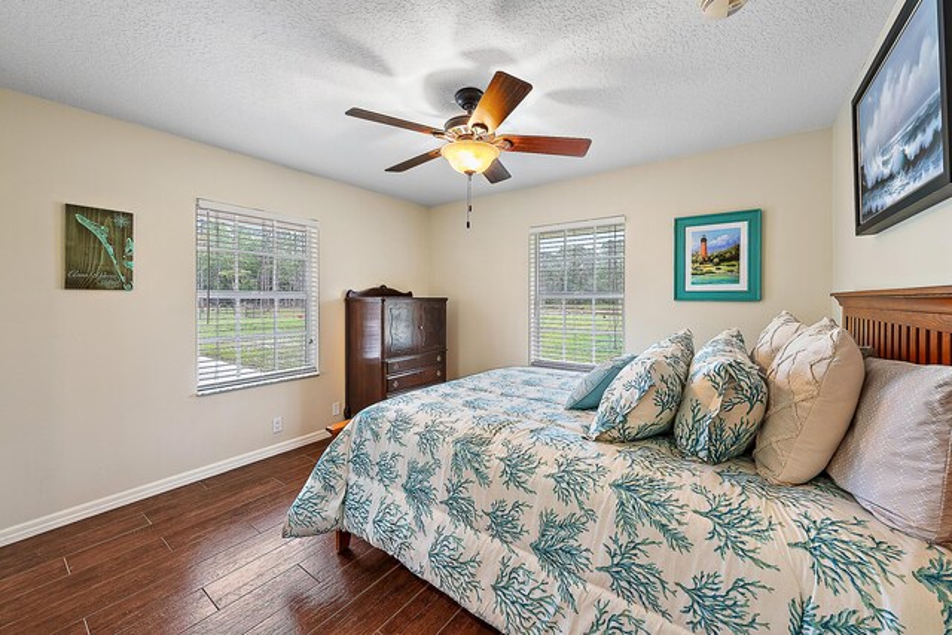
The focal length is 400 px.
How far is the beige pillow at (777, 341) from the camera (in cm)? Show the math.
Edges: (795, 316), (754, 363)
Physical size ≈ 25.4 cm
Size in pixels = sqrt((795 - 754)^2 + (363 - 316)^2) = 62 px
Distance = focal length * physical size / size in pixels = 400 * 25.4 / 62 = 163.9 cm
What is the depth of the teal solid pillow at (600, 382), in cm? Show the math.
Edges: (565, 408), (637, 356)
Physical size ≈ 44.4 cm
Size in pixels = sqrt((637 - 565)^2 + (408 - 356)^2) = 89 px
Distance = focal length * physical size / size in pixels = 400 * 44.4 / 89 = 199.6 cm
